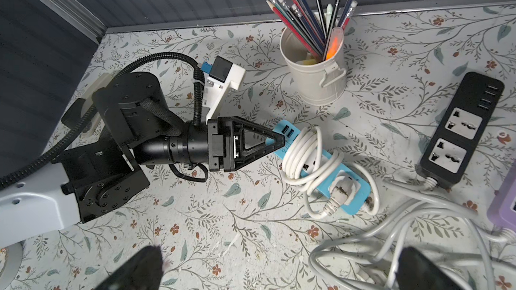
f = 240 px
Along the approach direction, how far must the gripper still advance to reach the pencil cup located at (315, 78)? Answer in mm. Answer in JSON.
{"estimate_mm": 286}
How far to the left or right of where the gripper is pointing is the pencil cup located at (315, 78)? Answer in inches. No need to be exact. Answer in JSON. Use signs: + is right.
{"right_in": 2}
